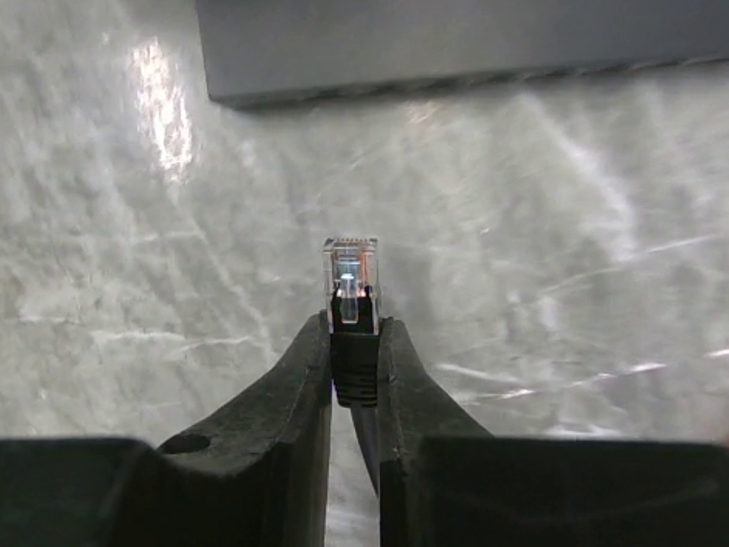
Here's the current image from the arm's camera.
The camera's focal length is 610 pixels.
Input: Of the spot at pixel (609, 363) and the plug at pixel (352, 285), which one is farther from the camera?
Output: the spot at pixel (609, 363)
Input: What's the camera depth reading for the spot at pixel (233, 428)? In m, please.
Output: 0.081 metres
Input: Find the distance between the spot at pixel (609, 363) and the plug at pixel (352, 285). In m, please.
Output: 0.098 metres
Input: I'd like to know which is nearer the camera: the spot at pixel (175, 164) or the spot at pixel (422, 13).
Output: the spot at pixel (422, 13)
Input: Measure how far the spot at pixel (422, 13) and the spot at pixel (233, 428) are from each other. In m, please.
Output: 0.106 metres
